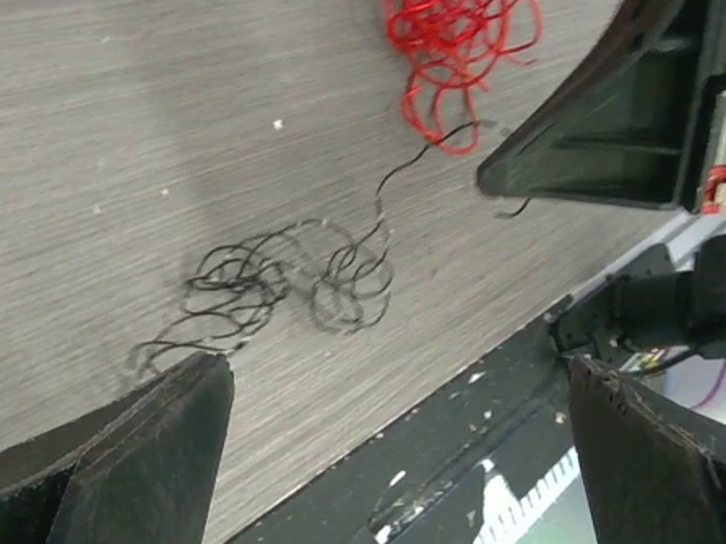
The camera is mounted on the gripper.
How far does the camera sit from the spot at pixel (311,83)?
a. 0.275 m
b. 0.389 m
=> b
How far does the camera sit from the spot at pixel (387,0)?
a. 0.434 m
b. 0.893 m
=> a
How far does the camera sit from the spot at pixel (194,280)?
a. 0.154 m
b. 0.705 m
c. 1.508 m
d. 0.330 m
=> d
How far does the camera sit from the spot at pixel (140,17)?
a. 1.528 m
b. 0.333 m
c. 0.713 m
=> b
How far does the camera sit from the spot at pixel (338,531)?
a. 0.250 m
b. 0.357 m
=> b
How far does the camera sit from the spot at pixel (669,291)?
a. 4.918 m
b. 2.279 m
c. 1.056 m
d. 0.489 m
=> d
